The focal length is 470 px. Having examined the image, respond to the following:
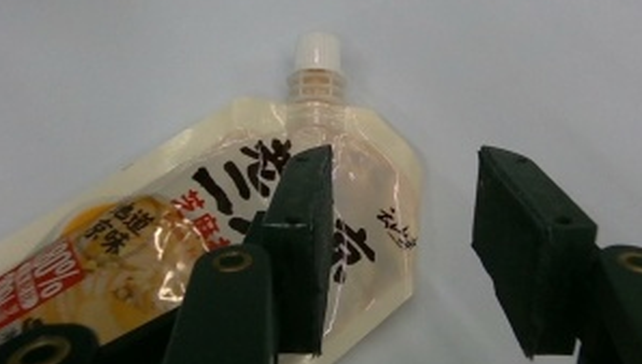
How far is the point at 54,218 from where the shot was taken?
0.527 ft

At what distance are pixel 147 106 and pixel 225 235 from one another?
0.068 m

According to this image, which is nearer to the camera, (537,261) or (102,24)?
(537,261)

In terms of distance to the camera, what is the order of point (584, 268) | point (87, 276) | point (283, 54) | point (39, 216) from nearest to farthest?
point (584, 268) → point (87, 276) → point (39, 216) → point (283, 54)

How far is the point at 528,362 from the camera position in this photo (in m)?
0.145

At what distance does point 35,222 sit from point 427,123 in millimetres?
140

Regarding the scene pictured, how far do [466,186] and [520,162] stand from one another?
8.2cm

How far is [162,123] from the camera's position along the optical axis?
0.596 ft

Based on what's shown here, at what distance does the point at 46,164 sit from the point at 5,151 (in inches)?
0.64

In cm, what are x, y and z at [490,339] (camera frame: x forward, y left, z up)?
(14.8, -5.4, -5.0)

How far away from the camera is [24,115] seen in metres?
0.184

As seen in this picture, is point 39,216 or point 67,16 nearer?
point 39,216

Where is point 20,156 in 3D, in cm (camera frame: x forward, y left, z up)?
(17.7, 10.6, 1.0)

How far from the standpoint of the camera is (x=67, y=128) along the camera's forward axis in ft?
0.595

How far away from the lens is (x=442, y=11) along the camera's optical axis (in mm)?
202

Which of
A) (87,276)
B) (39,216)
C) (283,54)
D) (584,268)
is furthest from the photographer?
(283,54)

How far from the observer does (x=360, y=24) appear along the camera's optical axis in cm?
19.9

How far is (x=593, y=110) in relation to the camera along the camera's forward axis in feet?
0.593

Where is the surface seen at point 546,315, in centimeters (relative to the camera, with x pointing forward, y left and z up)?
(7.2, -3.6, -2.1)

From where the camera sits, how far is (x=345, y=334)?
5.80 inches

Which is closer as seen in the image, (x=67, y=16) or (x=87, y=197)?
(x=87, y=197)

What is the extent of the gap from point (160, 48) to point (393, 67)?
0.314ft

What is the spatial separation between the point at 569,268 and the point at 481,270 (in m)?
0.092
